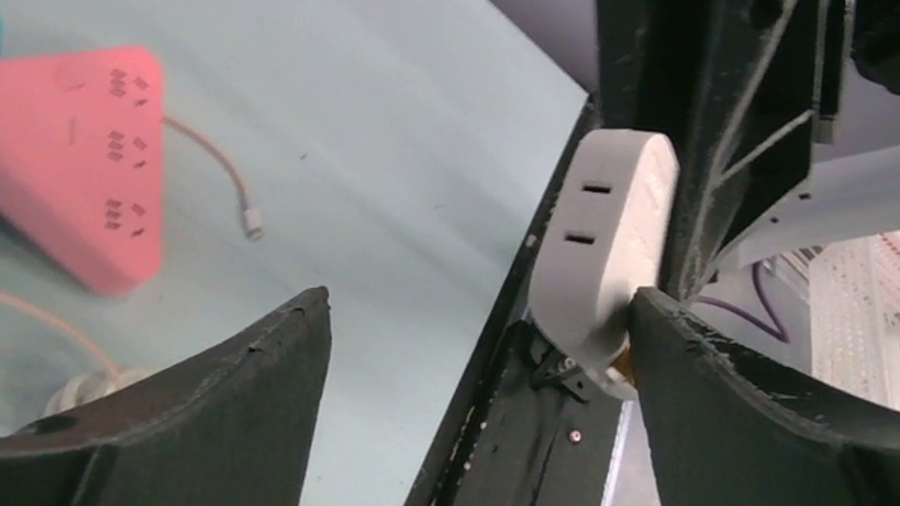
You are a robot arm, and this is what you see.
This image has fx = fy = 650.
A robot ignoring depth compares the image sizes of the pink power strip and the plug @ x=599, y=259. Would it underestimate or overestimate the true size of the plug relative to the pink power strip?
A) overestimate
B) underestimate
A) overestimate
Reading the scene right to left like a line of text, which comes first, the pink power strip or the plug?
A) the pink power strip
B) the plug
B) the plug
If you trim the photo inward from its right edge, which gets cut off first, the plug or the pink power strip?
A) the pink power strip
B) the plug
B) the plug
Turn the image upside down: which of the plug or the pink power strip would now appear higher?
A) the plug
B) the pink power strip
A) the plug
